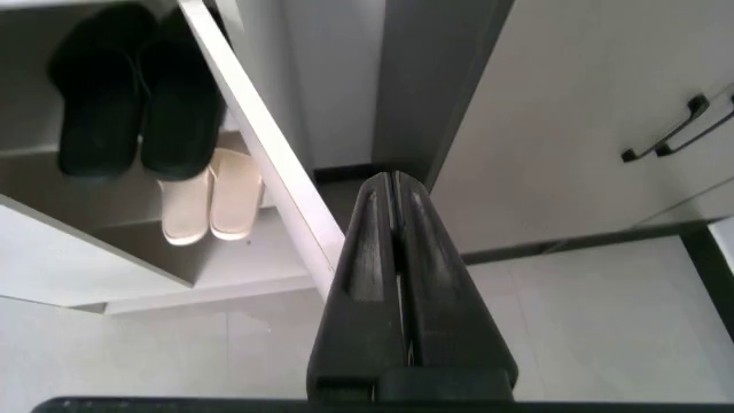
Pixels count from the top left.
Along the viewing direction, how far away is the surface at (33, 305), in cm? Leave out the unit. 90
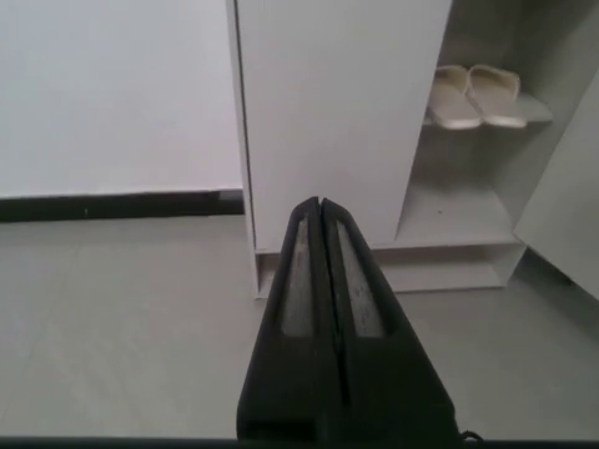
Along the viewing direction, how far away is the grey floor at (76, 326), in cm? Leave out the unit. 75
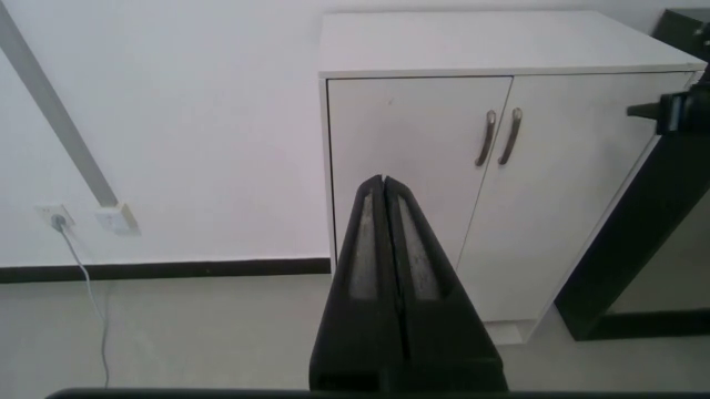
Along the viewing direction, how far away is the cabinet at (487, 44), in cm? Leave out the unit. 52
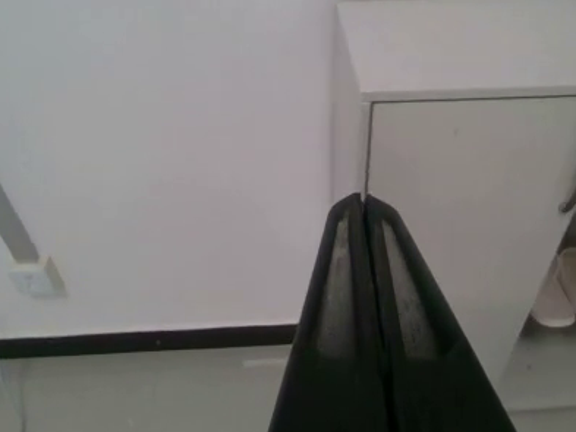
Along the viewing direction, how far away is the cabinet at (487, 50), in cm? Leave out the unit. 47
